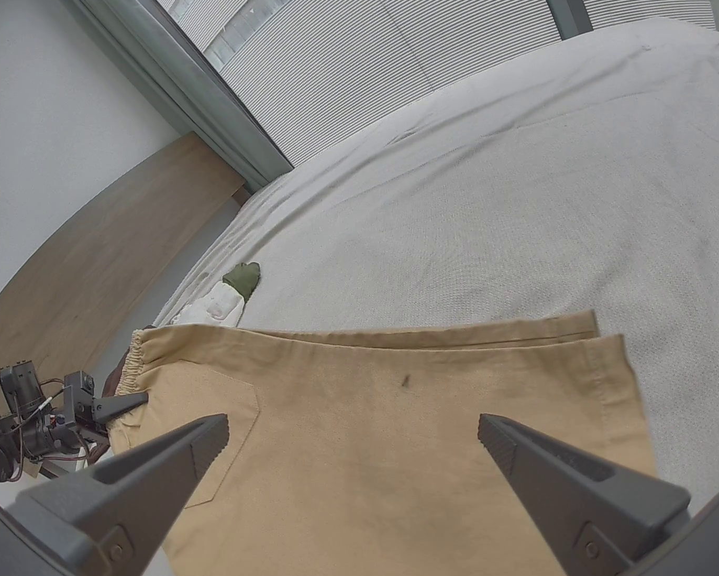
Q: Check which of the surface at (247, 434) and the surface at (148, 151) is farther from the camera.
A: surface at (148, 151)
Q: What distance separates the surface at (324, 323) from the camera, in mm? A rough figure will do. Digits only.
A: 286
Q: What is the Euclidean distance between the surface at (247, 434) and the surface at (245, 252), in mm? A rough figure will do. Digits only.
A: 494
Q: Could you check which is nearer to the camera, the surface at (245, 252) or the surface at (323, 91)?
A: surface at (245, 252)
